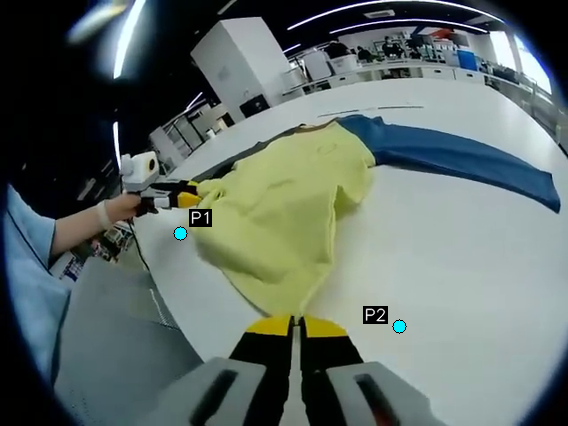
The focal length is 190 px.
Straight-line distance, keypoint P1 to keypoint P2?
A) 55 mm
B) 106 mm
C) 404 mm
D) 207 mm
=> C)
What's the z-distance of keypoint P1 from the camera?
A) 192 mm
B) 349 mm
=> B)
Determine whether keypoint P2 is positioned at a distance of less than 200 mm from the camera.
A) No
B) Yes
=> B)
